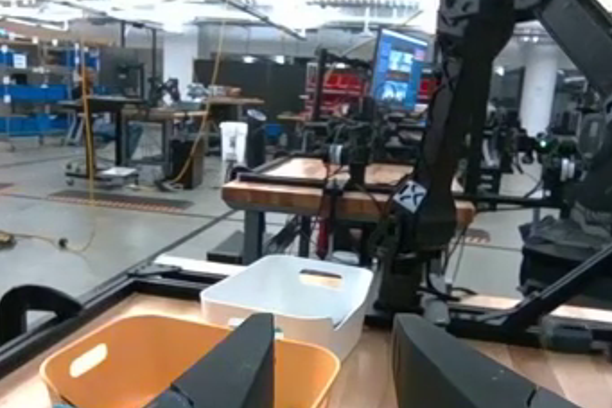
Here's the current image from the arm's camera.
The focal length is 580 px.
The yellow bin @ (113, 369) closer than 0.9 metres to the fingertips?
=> yes
